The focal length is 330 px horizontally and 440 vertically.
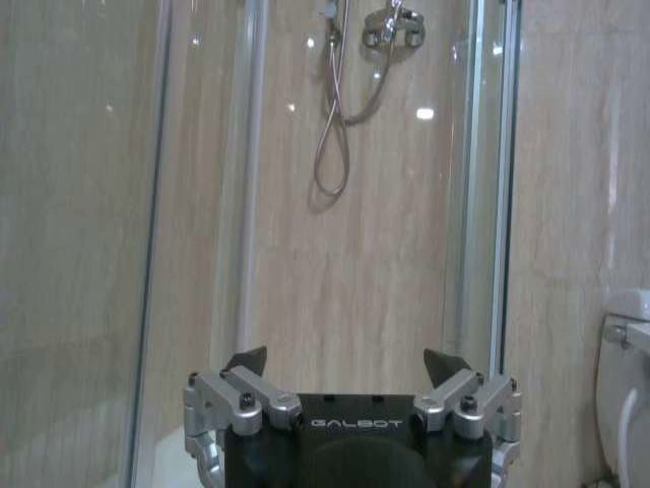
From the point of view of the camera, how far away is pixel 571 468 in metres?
0.963

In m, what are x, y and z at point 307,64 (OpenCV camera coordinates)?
(-0.078, -0.494, 1.169)

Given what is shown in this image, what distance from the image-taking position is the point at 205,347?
110.4 cm

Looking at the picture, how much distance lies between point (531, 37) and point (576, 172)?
0.356 meters

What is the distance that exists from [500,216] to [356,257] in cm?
50.0

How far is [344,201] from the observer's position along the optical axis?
3.667ft

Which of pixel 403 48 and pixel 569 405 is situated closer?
pixel 569 405

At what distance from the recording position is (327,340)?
108.9 centimetres

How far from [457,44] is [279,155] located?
2.188 ft

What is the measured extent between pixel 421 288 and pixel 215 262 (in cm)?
69.8

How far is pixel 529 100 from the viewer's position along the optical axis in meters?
1.053

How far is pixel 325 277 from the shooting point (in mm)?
1107

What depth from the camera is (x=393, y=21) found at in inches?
41.75

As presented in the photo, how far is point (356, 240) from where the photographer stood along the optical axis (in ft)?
3.617

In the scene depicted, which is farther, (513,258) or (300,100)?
(300,100)

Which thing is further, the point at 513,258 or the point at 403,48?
the point at 403,48

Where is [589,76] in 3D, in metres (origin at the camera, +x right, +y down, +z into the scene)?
(0.818, -0.409, 1.029)

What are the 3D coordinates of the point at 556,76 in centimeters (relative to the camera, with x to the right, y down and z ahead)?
(72.4, -41.5, 104.4)

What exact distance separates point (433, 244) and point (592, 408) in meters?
0.577

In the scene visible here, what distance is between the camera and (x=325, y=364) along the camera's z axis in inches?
42.71

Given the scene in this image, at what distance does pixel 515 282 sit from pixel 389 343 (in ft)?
1.324
